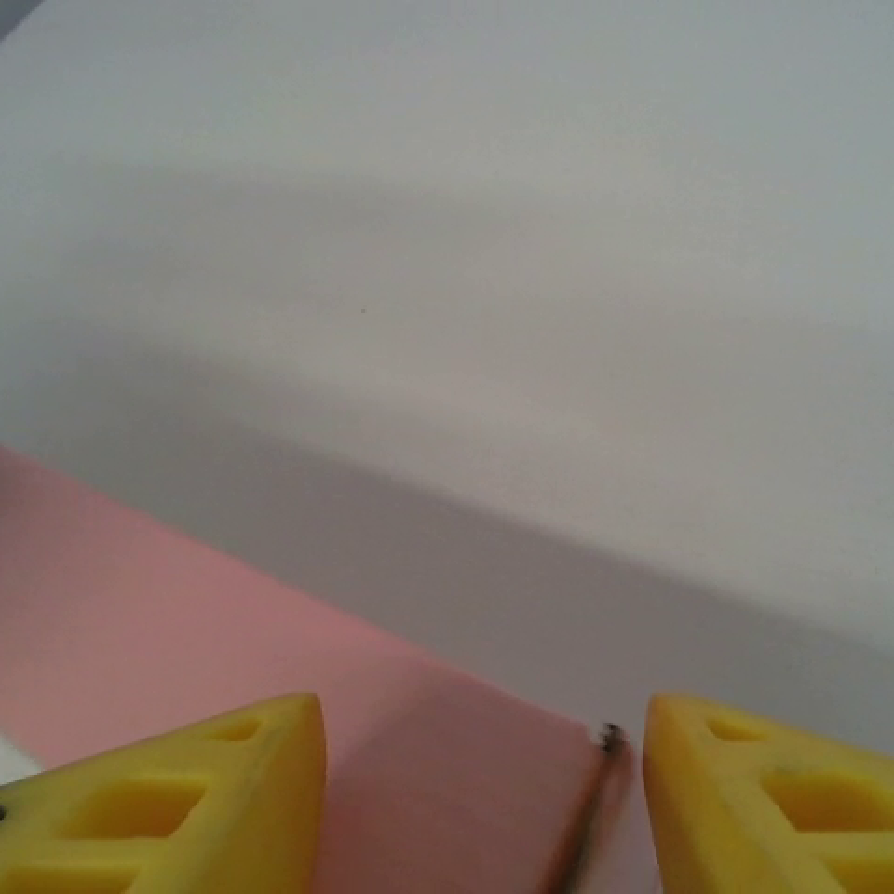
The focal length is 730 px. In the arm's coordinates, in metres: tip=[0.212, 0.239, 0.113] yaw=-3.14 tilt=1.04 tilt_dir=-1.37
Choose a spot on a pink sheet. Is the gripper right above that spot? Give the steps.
Pink sheet: pixel (433, 801)
Where the gripper would land: (508, 731)
Offset right in the picture ≈ -0.010 m
Offset up in the picture ≈ -0.009 m
Picture right, in the arm's axes = (cos(yaw), sin(yaw)) = (cos(-3.14), sin(-3.14)) = (-1.000, -0.002)
Picture up, in the arm's axes = (-sin(yaw), cos(yaw)) = (0.002, -1.000)
Move = offset right * picture right + offset up * picture up = -0.010 * (-1.000, -0.002) + (-0.009) * (0.002, -1.000) = (0.010, 0.009) m
Target = tip + move = (0.212, 0.239) + (0.010, 0.009) = (0.222, 0.248) m
Distance to move = sqrt(0.010^2 + 0.009^2) = 0.013 m
Lined up (within 0.02 m)? 0.013 < 0.02, so yes
